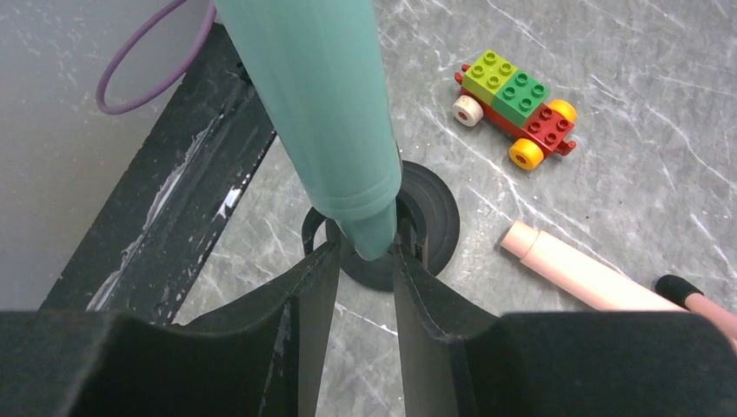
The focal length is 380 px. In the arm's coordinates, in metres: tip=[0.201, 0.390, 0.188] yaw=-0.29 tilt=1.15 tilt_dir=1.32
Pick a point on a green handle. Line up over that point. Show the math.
Green handle: pixel (318, 104)
Going straight down, the gripper lands at: (363, 257)
Gap right in the picture: about -0.004 m
Gap up in the picture: about 0.029 m
Picture right, in the arm's axes = (cos(yaw), sin(yaw)) = (cos(-0.29), sin(-0.29)) = (0.958, -0.286)
Picture up, in the arm's axes = (-sin(yaw), cos(yaw)) = (0.286, 0.958)
Move = gap right * picture right + gap up * picture up = -0.004 * (0.958, -0.286) + 0.029 * (0.286, 0.958) = (0.004, 0.029) m
New position = tip + move = (0.201, 0.390) + (0.004, 0.029) = (0.205, 0.419) m
Distance to move = sqrt(0.004^2 + 0.029^2) = 0.029 m
Lined up to begin with (within 0.02 m)? 0.029 >= 0.02, so no
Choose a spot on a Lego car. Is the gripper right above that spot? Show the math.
Lego car: pixel (515, 109)
Going straight down, the gripper lands at: (363, 257)
Gap right in the picture: about 0.106 m
Gap up in the picture: about 0.135 m
Picture right, in the arm's axes = (cos(yaw), sin(yaw)) = (cos(-0.29), sin(-0.29)) = (0.958, -0.286)
Picture up, in the arm's axes = (-sin(yaw), cos(yaw)) = (0.286, 0.958)
Move = gap right * picture right + gap up * picture up = 0.106 * (0.958, -0.286) + 0.135 * (0.286, 0.958) = (0.140, 0.099) m
New position = tip + move = (0.201, 0.390) + (0.140, 0.099) = (0.341, 0.489) m
Distance to move = sqrt(0.140^2 + 0.099^2) = 0.171 m
Lined up (within 0.02 m)? 0.171 >= 0.02, so no
